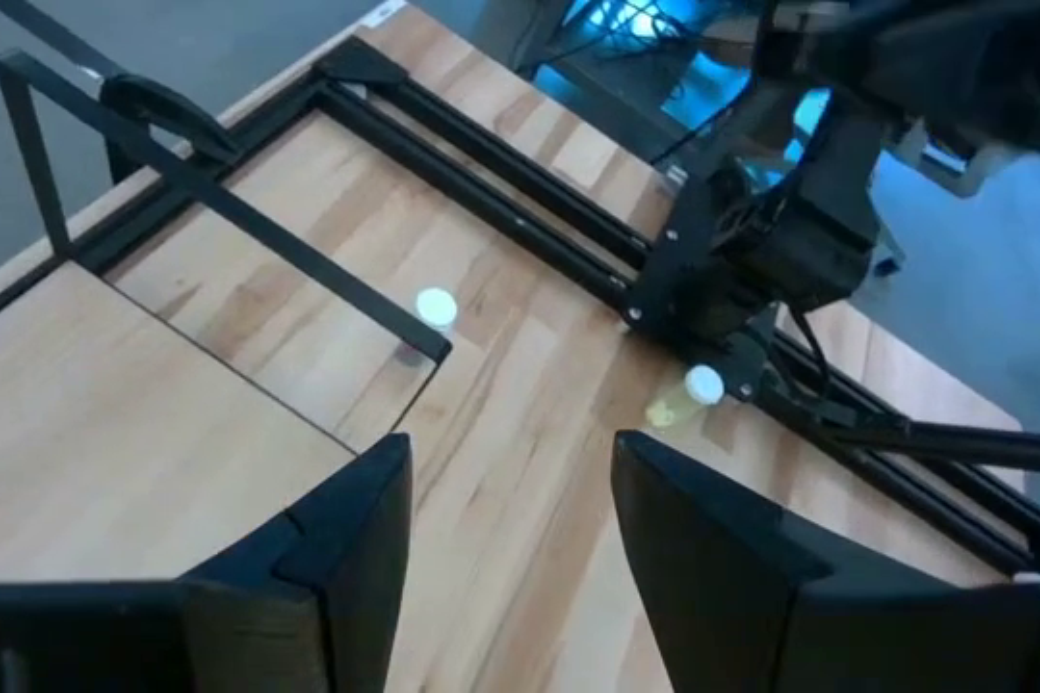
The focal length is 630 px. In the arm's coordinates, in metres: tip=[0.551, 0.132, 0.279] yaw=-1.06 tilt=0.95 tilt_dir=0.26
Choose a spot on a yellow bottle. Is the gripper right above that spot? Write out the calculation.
Yellow bottle: pixel (694, 393)
Going straight down, the gripper lands at: (306, 649)
Offset right in the picture ~ 0.230 m
Offset up in the picture ~ 0.160 m
Picture right, in the arm's axes = (cos(yaw), sin(yaw)) = (cos(-1.06), sin(-1.06)) = (0.489, -0.872)
Picture up, in the arm's axes = (-sin(yaw), cos(yaw)) = (0.872, 0.489)
Move = offset right * picture right + offset up * picture up = 0.230 * (0.489, -0.872) + 0.160 * (0.872, 0.489) = (0.252, -0.122) m
Target = tip + move = (0.551, 0.132) + (0.252, -0.122) = (0.803, 0.010) m
Length of the move = sqrt(0.252**2 + (-0.122)**2) = 0.280 m
Lined up (within 0.02 m)? 0.280 >= 0.02, so no
